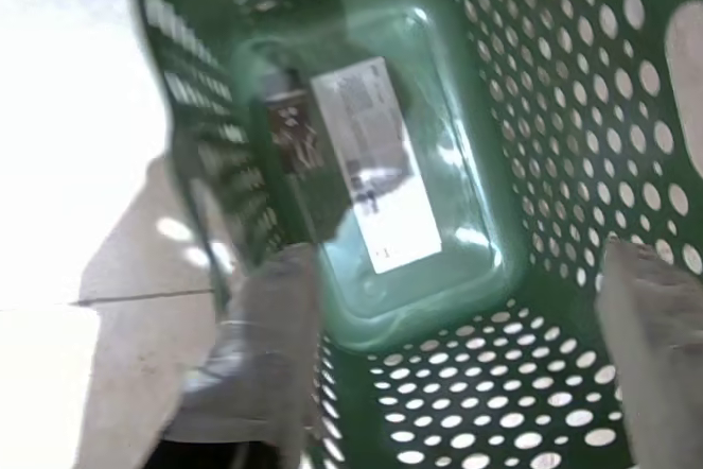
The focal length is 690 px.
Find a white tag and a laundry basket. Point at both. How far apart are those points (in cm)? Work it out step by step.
White tag: at (352, 90), depth ≈ 67.8 cm
Laundry basket: at (508, 2), depth ≈ 55.0 cm
Offset across the image ≈ 13.9 cm
Depth offset = 67.8 − 55.0 = 12.8 cm
Straight-line distance = √(offset across the image² + depth offset²) = √(13.9² + 12.8²) = 18.9 cm
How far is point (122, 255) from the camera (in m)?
0.654
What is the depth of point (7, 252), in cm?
63.2
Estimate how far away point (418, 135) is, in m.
0.694
